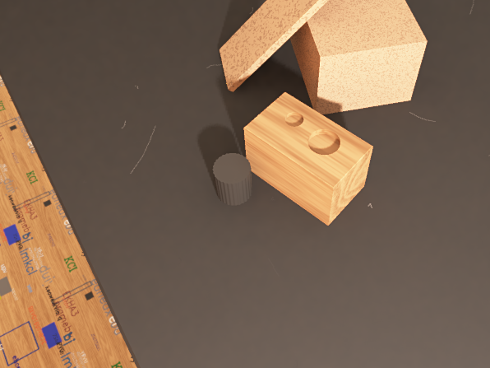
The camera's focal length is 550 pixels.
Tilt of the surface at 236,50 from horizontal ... 46 degrees
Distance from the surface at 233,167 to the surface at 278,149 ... 4 centimeters
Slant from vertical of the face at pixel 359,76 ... 0 degrees
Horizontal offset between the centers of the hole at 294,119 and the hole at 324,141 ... 3 centimeters
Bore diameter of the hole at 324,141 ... 2 centimeters
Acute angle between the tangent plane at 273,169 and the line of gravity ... 0 degrees
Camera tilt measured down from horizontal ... 56 degrees
